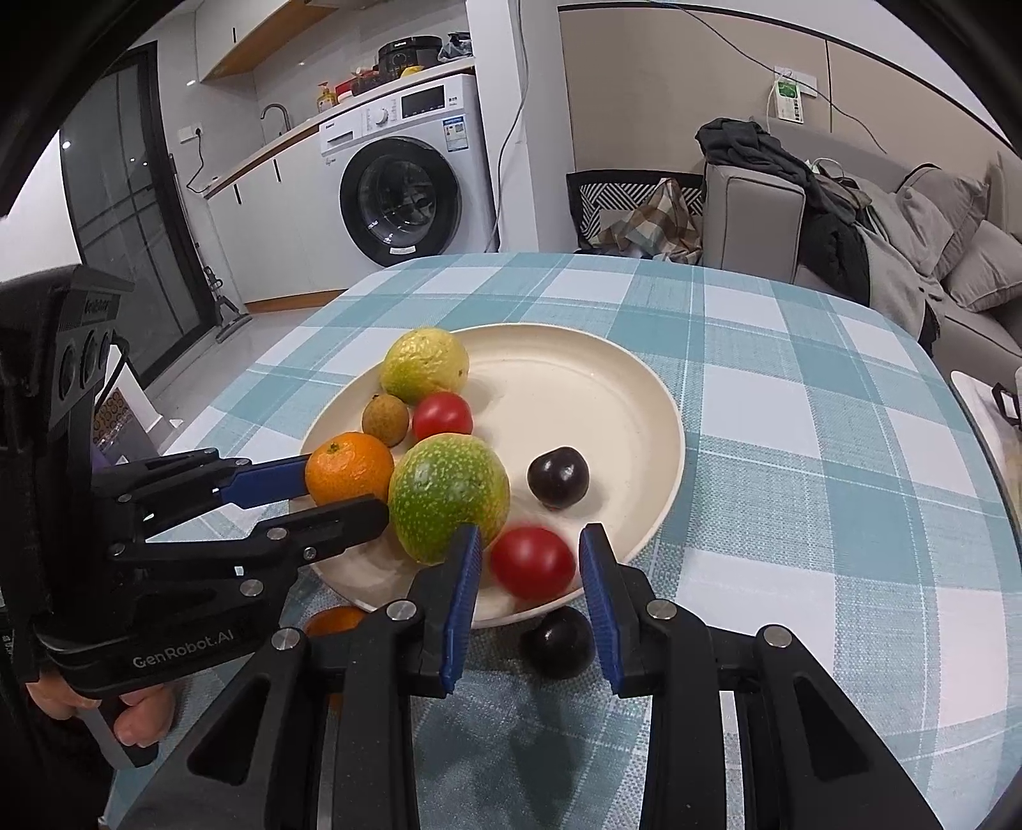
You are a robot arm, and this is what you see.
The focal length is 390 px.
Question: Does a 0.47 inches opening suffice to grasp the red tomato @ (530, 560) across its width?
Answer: No.

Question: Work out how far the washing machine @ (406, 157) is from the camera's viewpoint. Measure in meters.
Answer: Roughly 0.910 meters.

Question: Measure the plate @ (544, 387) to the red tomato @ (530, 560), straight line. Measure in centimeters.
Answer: Roughly 13.3 centimeters.

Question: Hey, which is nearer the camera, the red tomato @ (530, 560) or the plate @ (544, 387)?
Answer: The red tomato.

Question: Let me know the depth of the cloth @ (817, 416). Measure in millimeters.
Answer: Roughly 201 millimeters.

